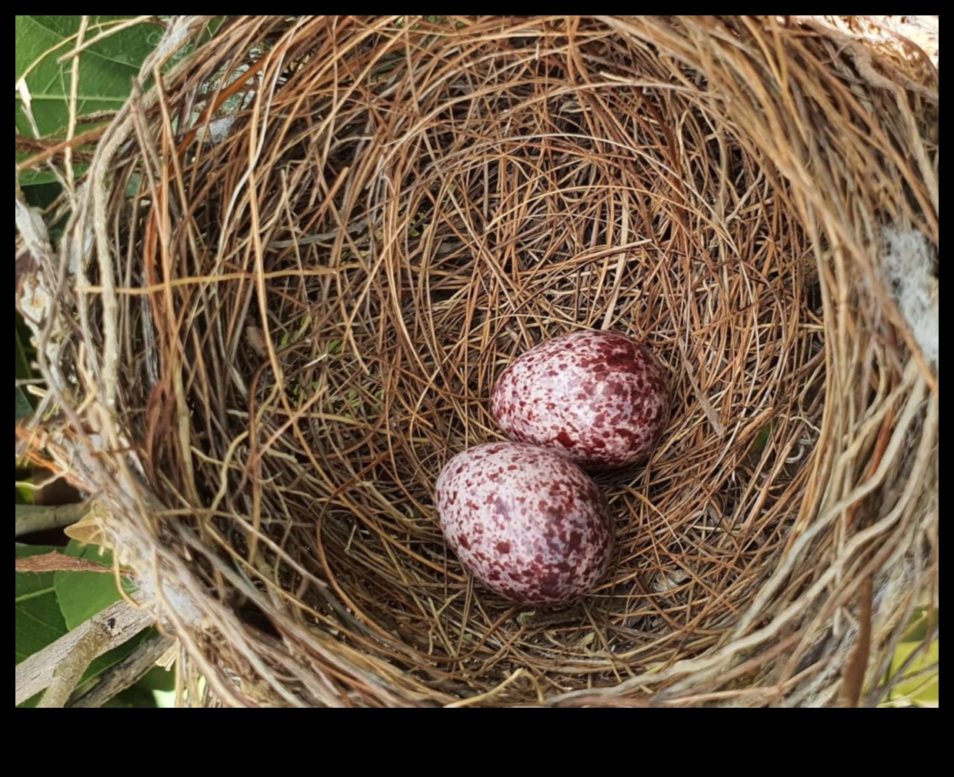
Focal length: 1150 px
From the camera's point of view, which is nearer: the brown speckled egg at pixel x=585, y=398 or pixel x=861, y=143?
Answer: pixel x=861, y=143
For this image, determine the depth of pixel x=271, y=666.
Answer: around 11.7cm
So how far away from us is pixel x=211, y=422 in this picture?
Answer: around 13.0cm
